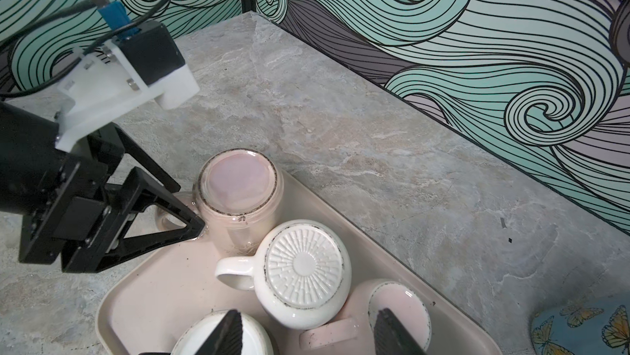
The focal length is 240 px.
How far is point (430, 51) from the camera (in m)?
0.480
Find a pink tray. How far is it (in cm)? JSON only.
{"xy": [171, 291], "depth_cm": 27.7}
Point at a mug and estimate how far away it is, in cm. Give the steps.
Pixel: (296, 273)
Endpoints: (260, 244), (343, 303)
Size in pixels = sqrt((343 - 260)^2 + (303 - 244)^2) = 102 px
Actual size ≈ 8.9 cm
Depth = focal length * actual size / size in pixels = 240 * 8.9 / 102 = 20.9 cm
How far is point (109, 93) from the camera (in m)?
0.150
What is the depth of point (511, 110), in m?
0.449
